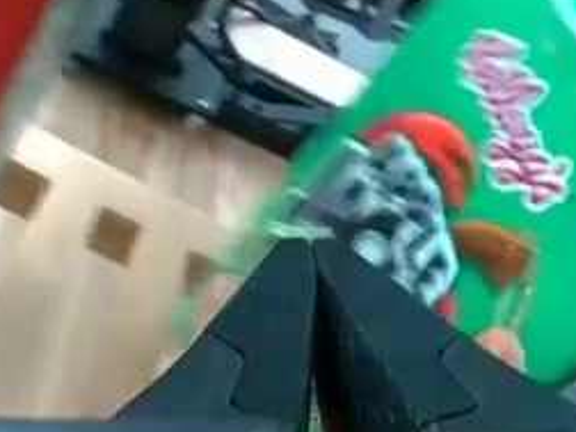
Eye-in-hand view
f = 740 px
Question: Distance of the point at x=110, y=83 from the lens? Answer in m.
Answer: 0.507m

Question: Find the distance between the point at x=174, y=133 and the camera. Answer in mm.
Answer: 512mm

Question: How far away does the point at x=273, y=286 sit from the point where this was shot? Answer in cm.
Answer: 8.8cm

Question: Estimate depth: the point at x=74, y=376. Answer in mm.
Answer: 168mm

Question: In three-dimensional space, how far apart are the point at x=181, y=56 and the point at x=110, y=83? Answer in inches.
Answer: 2.1in

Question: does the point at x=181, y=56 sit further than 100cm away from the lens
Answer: No

